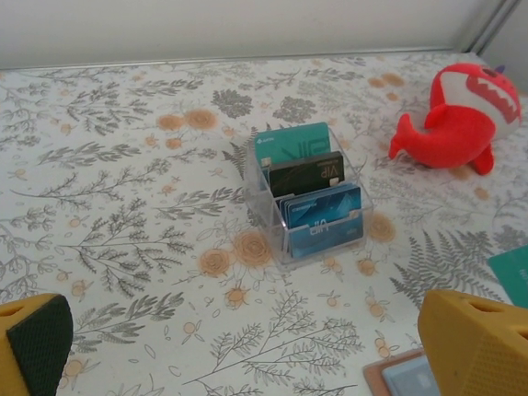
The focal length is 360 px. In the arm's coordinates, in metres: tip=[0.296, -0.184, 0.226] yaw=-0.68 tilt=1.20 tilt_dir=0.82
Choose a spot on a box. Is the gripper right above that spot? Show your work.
Box: at (314, 195)
Going straight down, the gripper lands: below the image
Offset right in the image ≈ 0.099 m
Offset up in the image ≈ 0.187 m
Image right, in the arm's axes = (cos(yaw), sin(yaw)) = (cos(-0.68), sin(-0.68)) = (0.778, -0.629)
Image up, in the arm's axes = (-sin(yaw), cos(yaw)) = (0.629, 0.778)
Move = offset right · image right + offset up · image up = 0.099 · (0.778, -0.629) + 0.187 · (0.629, 0.778) = (0.195, 0.083) m
Target = tip + move = (0.296, -0.184) + (0.195, 0.083) = (0.491, -0.101) m
Distance to move = √(0.195² + 0.083²) = 0.212 m
Lined up (within 0.02 m)? 0.212 ≥ 0.02, so no
